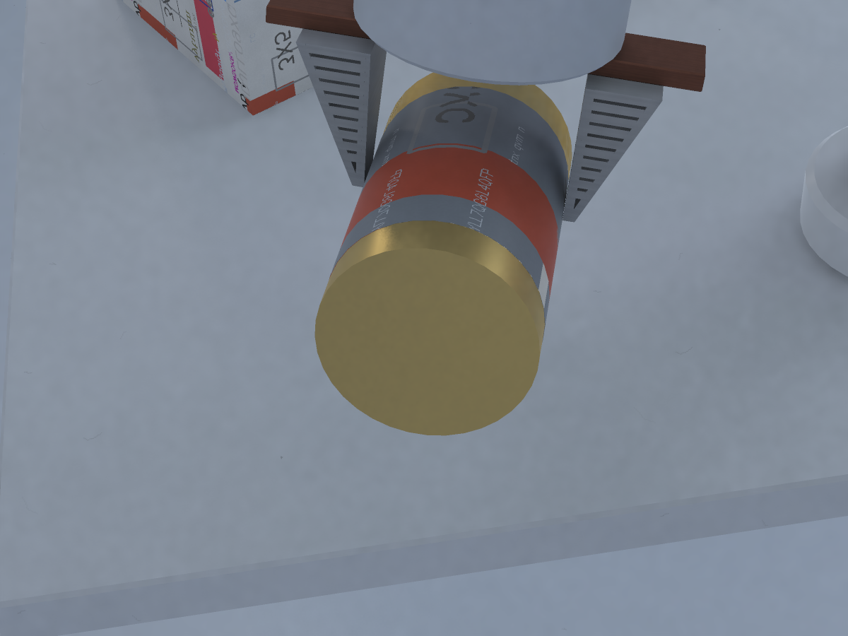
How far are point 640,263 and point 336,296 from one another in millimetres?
403

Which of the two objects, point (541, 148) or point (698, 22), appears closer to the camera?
point (541, 148)

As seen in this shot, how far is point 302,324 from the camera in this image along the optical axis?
82.5 centimetres

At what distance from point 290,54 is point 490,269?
0.52 meters

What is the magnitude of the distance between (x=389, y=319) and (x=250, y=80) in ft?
1.63

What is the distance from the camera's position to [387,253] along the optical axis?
45.2 centimetres

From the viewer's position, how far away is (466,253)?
0.45 meters

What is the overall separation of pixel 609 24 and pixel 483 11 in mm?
42

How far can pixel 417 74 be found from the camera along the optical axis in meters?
0.97

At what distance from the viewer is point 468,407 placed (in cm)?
47.8

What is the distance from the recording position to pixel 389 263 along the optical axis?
1.490 ft

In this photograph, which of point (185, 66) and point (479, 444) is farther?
point (185, 66)

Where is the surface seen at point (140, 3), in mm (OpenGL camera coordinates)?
(-176, 195, -1018)

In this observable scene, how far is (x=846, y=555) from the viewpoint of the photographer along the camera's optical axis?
174.0cm

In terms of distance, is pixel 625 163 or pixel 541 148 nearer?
pixel 541 148

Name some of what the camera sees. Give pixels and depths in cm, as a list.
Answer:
- bottle [449,258]: 45.0 cm

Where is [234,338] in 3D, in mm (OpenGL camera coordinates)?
(-95, -10, -821)

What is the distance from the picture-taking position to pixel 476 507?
735 mm
